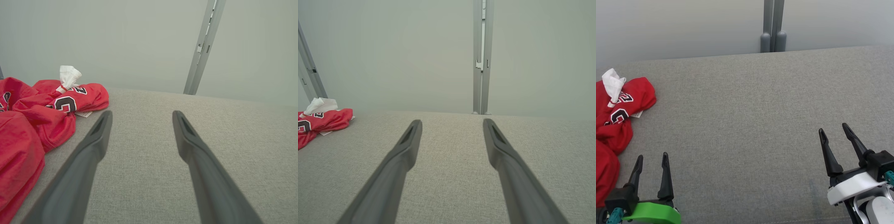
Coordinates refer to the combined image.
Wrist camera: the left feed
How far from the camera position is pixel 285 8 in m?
0.67

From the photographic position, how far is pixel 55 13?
1.941 ft

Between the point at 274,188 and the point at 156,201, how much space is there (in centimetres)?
19.4

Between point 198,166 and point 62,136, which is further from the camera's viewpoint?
point 62,136

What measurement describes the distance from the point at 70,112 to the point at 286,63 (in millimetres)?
1023

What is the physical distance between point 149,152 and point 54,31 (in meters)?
0.71

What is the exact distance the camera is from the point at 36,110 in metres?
0.22

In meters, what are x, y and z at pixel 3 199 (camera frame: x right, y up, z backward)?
(-0.145, -0.088, -0.135)

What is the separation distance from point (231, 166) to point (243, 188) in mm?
38

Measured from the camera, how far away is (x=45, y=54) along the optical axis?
0.68 m

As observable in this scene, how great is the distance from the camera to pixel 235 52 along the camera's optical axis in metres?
0.76

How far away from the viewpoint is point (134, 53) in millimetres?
713

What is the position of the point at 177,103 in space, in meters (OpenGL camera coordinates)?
(0.082, 0.024, -0.442)

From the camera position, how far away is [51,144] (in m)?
0.23

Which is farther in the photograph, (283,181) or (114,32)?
(114,32)

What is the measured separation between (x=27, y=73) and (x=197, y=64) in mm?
872

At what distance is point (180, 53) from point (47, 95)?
2.071 feet

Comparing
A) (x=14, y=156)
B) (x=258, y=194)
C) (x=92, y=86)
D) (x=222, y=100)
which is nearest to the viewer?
(x=14, y=156)

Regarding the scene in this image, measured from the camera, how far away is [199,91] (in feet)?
2.82

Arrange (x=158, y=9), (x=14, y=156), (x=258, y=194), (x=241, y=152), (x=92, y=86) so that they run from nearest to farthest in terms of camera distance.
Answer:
1. (x=14, y=156)
2. (x=258, y=194)
3. (x=241, y=152)
4. (x=92, y=86)
5. (x=158, y=9)

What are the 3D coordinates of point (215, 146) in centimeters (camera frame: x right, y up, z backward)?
(12.9, -6.6, -30.8)

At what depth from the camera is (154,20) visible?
25.55 inches

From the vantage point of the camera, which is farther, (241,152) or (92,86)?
(92,86)
